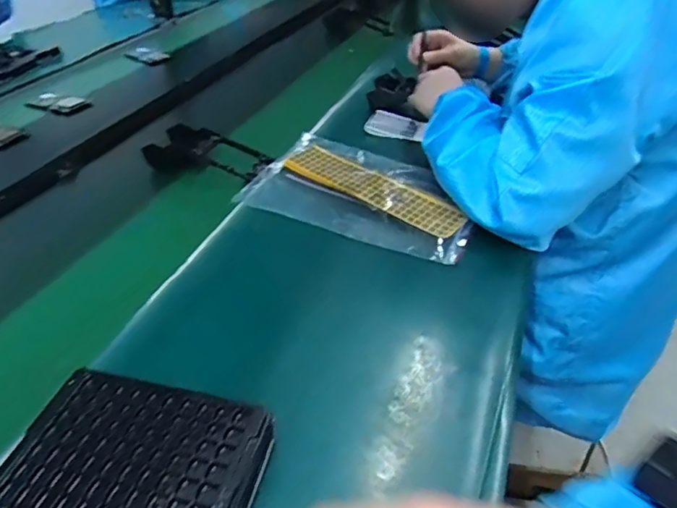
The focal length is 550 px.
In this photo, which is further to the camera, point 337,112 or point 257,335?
point 337,112

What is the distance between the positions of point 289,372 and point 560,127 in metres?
0.381

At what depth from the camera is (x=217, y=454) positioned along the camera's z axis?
372mm

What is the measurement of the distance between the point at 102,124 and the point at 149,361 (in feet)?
2.410

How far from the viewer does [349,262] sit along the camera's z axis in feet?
2.037

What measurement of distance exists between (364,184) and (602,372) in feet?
1.597

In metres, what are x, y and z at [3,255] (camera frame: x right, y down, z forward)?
(-0.426, 0.002, 0.695)

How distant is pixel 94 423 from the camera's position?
1.277 ft

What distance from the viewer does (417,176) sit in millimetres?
732

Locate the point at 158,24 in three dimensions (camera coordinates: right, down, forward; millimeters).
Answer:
(-481, -613, 1458)

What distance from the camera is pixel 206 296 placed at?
583mm

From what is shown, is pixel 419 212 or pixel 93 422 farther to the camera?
pixel 419 212

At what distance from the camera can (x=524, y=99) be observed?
60.5 centimetres

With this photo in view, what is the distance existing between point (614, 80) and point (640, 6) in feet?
0.236

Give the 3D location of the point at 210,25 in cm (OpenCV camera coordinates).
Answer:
(-42.2, -75.5, 180.7)

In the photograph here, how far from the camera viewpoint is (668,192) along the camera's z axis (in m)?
0.651

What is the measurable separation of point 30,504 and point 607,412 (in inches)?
34.48

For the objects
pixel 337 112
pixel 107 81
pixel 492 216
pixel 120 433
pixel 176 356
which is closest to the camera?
pixel 120 433

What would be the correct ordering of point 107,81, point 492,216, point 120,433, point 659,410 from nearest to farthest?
point 120,433 → point 492,216 → point 107,81 → point 659,410

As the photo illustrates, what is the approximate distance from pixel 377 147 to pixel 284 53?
77.8 centimetres

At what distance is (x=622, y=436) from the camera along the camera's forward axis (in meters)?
1.376

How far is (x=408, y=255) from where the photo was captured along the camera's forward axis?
0.607 m

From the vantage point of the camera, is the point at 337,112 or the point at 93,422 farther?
the point at 337,112
